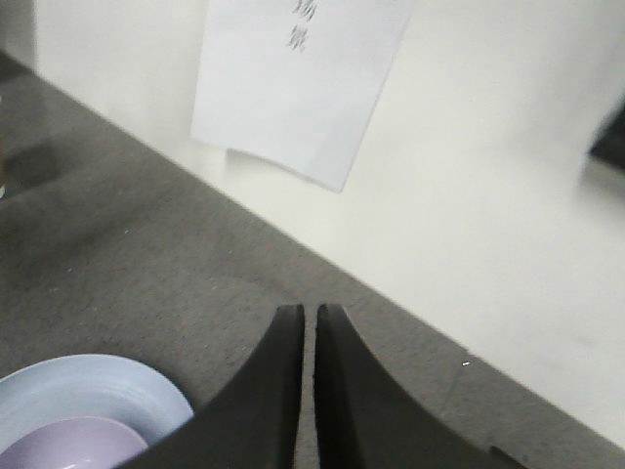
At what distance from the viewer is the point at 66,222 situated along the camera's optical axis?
60.4 cm

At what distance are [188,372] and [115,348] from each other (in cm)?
7.8

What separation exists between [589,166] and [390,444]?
0.447 metres

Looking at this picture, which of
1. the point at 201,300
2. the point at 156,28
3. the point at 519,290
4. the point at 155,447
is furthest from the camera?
the point at 156,28

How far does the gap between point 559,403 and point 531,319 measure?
110 mm

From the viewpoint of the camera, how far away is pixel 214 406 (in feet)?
0.242

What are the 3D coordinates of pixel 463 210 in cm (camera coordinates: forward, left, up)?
(52.4, -16.2, 0.7)

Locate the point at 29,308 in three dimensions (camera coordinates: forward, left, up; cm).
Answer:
(50.5, 29.1, -9.4)

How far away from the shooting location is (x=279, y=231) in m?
0.692

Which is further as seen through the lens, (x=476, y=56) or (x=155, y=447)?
(x=476, y=56)

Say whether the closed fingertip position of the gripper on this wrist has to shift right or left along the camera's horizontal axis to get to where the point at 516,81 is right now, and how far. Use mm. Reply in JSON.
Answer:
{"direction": "right", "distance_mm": 182}

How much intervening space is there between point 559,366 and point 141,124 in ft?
2.192

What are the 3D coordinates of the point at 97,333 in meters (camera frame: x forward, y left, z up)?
(0.505, 0.222, -0.120)

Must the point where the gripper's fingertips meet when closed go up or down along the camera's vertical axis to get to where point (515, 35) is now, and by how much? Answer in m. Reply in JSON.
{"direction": "up", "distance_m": 0.187}

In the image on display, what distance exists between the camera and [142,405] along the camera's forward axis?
1.473 feet

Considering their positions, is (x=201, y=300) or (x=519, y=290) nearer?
(x=519, y=290)

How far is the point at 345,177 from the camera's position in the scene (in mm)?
586

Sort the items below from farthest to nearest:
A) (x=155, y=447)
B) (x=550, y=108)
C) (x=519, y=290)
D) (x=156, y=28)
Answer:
1. (x=156, y=28)
2. (x=519, y=290)
3. (x=550, y=108)
4. (x=155, y=447)

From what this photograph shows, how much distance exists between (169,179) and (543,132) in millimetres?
498

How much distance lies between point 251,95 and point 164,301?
25.5cm

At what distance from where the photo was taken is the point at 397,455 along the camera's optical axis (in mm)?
61

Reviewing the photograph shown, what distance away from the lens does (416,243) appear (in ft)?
1.900

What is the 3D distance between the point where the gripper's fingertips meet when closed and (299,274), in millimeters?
523

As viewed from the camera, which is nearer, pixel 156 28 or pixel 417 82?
pixel 417 82

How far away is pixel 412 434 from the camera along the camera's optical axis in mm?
67

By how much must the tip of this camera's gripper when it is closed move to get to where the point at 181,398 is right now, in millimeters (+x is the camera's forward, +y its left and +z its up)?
(332, 122, -137)

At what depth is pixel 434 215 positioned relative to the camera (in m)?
0.548
